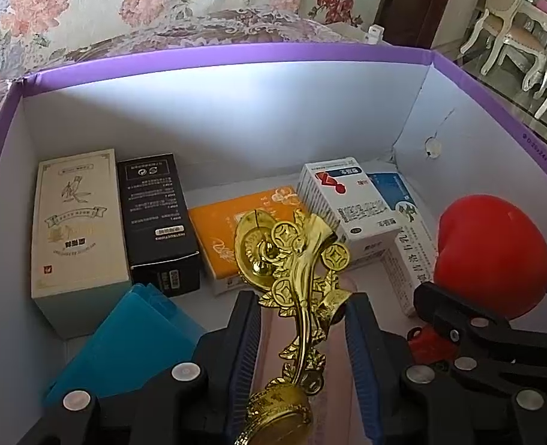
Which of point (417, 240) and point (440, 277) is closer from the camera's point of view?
point (440, 277)

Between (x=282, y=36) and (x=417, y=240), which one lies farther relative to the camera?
(x=282, y=36)

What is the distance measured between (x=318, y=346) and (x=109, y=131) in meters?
0.174

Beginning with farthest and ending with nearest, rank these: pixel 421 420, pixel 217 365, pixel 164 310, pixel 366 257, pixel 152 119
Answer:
pixel 366 257
pixel 152 119
pixel 164 310
pixel 217 365
pixel 421 420

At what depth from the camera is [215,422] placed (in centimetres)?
6.8

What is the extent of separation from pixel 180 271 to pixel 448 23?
112.32 inches

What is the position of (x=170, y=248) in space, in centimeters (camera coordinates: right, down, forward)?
(-5.5, 1.4, 19.1)

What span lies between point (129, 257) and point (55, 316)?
0.169 ft

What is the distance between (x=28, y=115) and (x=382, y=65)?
234mm

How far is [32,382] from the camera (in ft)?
0.398

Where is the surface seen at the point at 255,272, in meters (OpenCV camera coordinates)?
(-0.006, 0.017, 0.127)

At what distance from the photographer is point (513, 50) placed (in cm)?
253.5

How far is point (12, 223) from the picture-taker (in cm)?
14.3

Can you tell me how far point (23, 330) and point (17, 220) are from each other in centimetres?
5.4

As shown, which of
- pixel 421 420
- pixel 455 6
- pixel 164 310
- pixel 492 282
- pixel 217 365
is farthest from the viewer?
pixel 455 6

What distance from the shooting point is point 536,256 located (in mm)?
137

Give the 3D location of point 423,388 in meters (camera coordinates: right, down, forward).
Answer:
(0.032, 0.036, 0.070)

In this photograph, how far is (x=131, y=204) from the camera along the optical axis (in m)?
0.204

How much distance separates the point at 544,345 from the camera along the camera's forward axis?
3.63 inches

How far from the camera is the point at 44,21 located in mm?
493

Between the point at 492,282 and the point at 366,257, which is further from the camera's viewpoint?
the point at 366,257

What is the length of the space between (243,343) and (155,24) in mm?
777

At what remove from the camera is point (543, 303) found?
0.198 meters
